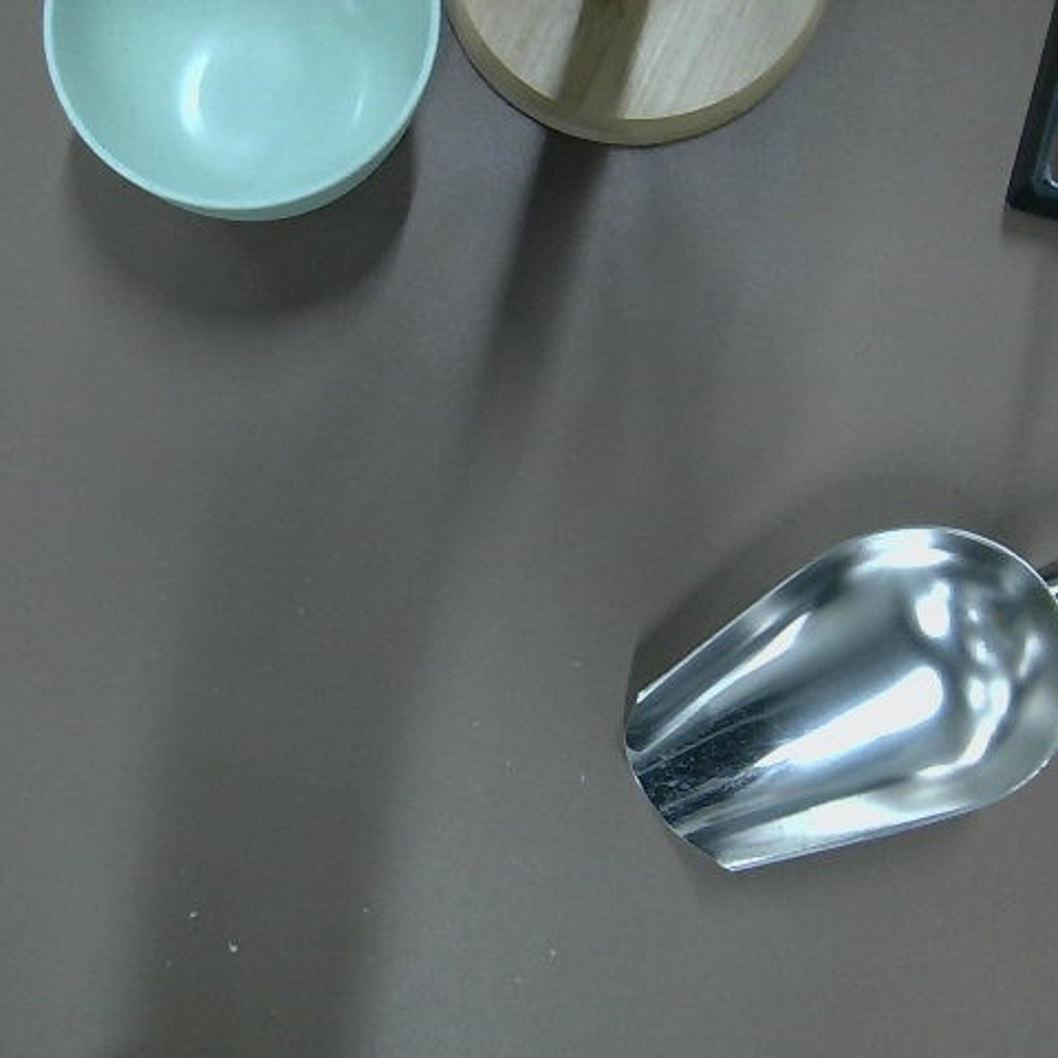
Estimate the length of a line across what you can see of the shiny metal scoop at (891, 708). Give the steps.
Real size ~ 10.1 cm
Opposite edges: (844, 542), (924, 822)
Size in the image = sqrt((924 - 844)**2 + (822 - 542)**2) = 291 px
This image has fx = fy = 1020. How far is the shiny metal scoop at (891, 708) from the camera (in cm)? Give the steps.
Distance from the camera = focal length * real size / size in the image = 1020 * 10.1 / 291 = 35.4 cm
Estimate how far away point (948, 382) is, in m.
0.382
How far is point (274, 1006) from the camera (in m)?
0.376
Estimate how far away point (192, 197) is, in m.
0.340
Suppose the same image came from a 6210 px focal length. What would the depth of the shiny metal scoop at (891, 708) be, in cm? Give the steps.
Distance from the camera = focal length * real size / size in the image = 6210 * 10.1 / 291 = 215.5 cm
